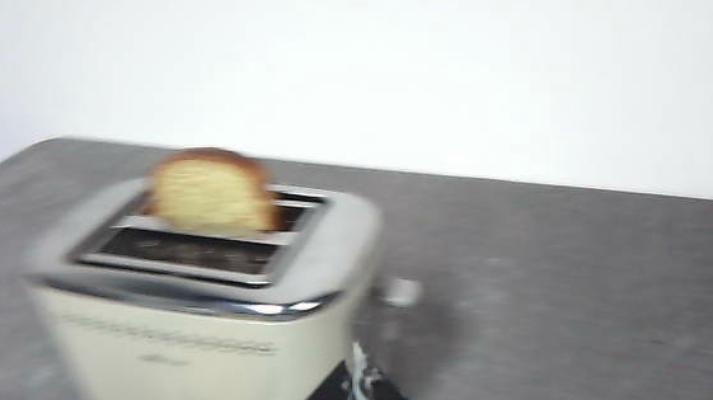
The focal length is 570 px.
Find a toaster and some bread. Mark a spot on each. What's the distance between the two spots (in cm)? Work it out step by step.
Toaster: at (196, 338), depth ≈ 37.8 cm
Bread: at (207, 189), depth ≈ 42.4 cm
Offset across the image ≈ 10.4 cm
Depth offset = 42.4 − 37.8 = 4.6 cm
Straight-line distance = √(offset across the image² + depth offset²) = √(10.4² + 4.6²) = 11.4 cm
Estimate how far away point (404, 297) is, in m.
0.435
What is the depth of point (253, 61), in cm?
82.3
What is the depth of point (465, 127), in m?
0.782
